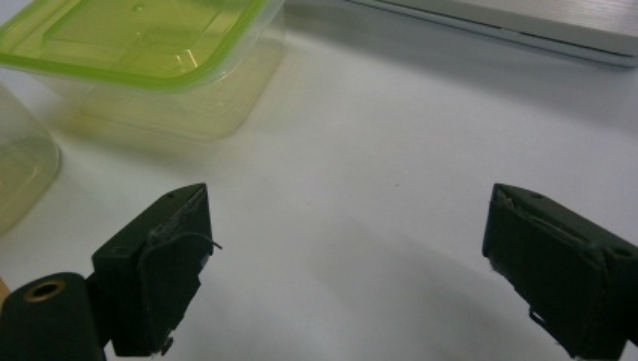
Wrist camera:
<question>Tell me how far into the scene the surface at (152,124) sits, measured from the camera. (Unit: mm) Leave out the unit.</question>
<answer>194</answer>
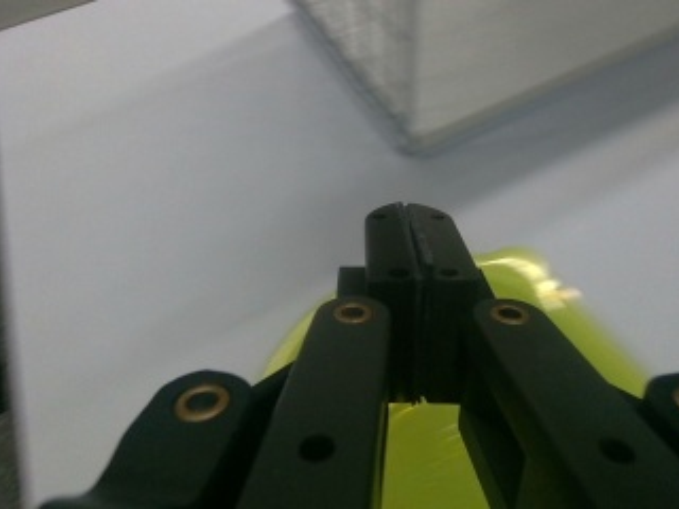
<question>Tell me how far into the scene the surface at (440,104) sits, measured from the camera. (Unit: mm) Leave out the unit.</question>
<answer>237</answer>
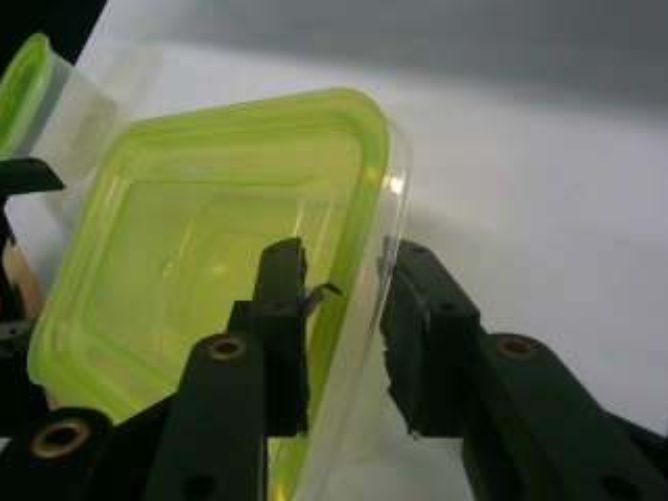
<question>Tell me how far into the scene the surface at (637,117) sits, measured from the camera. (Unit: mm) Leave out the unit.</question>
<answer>121</answer>
